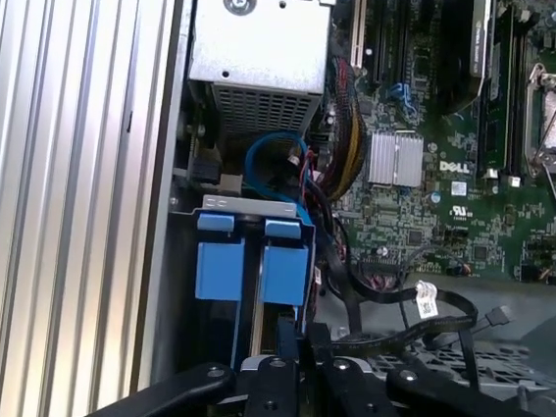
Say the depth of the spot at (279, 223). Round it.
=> Approx. 18 cm
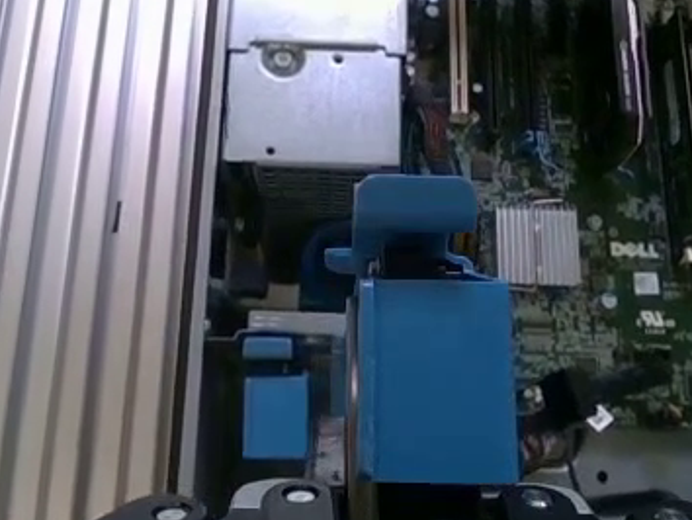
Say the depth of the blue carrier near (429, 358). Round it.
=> Approx. 11 cm
